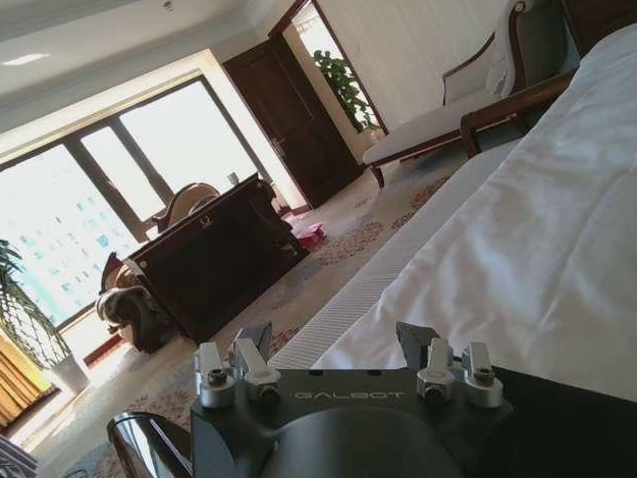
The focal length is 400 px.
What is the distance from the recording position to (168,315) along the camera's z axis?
2863 mm

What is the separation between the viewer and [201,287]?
9.847 feet

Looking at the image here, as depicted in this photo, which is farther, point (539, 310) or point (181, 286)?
point (181, 286)

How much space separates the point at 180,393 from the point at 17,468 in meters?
1.16

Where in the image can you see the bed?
[566,220]

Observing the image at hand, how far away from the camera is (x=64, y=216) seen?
430.3cm

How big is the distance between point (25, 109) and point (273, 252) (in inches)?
101.33

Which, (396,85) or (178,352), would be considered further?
(396,85)

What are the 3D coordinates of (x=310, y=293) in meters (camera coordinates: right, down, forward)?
(-0.053, 0.350, 2.581)

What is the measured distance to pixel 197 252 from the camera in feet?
9.93

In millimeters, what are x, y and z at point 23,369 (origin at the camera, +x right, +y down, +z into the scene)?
(-2810, 1246, 3744)

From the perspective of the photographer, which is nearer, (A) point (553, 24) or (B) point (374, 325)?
(B) point (374, 325)

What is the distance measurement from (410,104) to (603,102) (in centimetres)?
354.6

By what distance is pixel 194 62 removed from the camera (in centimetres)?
465.8

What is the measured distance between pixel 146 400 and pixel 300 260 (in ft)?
5.03

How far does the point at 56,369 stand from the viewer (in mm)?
3484

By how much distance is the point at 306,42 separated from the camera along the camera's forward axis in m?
4.87

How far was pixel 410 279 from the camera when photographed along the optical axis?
0.59 meters
